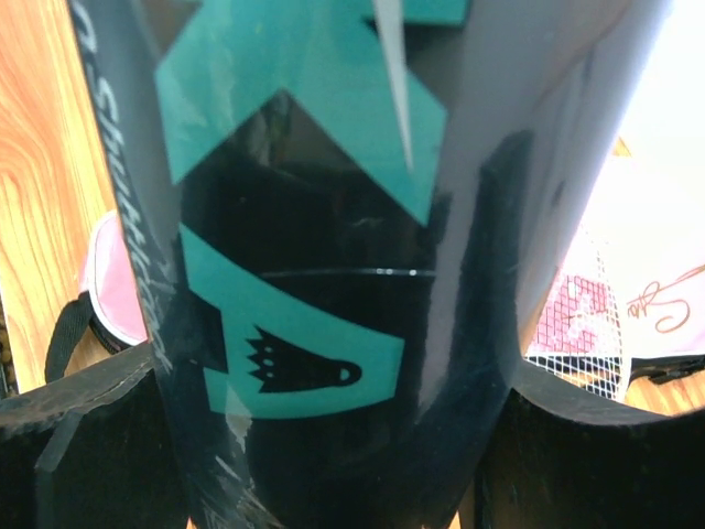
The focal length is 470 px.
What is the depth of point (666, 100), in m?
0.60
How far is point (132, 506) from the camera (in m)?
0.08
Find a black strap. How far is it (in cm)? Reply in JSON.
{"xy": [77, 313], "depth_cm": 26.2}
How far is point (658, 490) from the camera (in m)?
0.04
